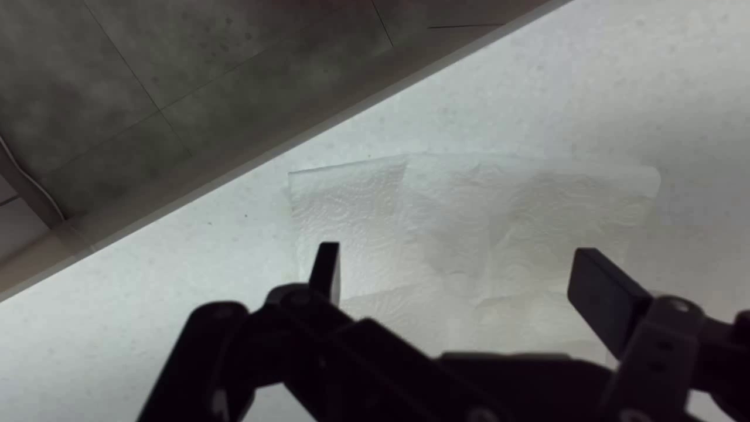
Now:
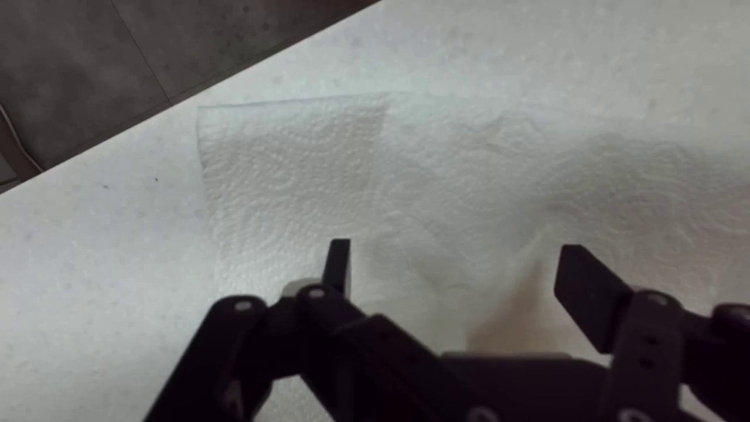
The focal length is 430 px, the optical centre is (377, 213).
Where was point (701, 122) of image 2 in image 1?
[604, 156]
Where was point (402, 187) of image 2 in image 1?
[416, 209]
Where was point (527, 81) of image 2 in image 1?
[494, 137]
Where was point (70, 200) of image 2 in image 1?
[183, 234]
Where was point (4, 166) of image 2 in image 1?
[5, 186]
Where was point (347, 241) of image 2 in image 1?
on the gripper
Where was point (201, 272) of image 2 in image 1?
[277, 276]
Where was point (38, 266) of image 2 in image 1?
[158, 281]
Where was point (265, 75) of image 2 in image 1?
[322, 143]
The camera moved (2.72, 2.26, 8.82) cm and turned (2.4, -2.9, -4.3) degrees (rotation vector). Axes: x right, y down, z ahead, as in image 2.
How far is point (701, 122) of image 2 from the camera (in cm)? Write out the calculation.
In image 1: (604, 156)
Lens distortion: small
With the camera's turn undone = (604, 156) rotated by (-2.4, 2.9, 4.3) degrees = (635, 191)
Disparity in y = 191 - 122 = 69 px
Pixels from centre = 191 - 213 = -22 px
Depth = (focal length * move down - pixels from centre * move ahead) / disparity = (430 * 2.26 - (-22) * 8.82) / 69 = (971.8 - (-194.04)) / 69 = 1165.84 / 69 = 16.9 cm
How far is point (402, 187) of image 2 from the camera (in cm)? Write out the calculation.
In image 1: (416, 209)
Lens distortion: small
With the camera's turn undone = (416, 209) rotated by (-2.4, 2.9, 4.3) degrees = (438, 231)
Disparity in y = 231 - 187 = 44 px
Pixels from centre = 231 - 213 = 18 px
Depth = (focal length * move down - pixels from centre * move ahead) / disparity = (430 * 2.26 - 18 * 8.82) / 44 = (971.8 - 158.76) / 44 = 813.04 / 44 = 18.5 cm
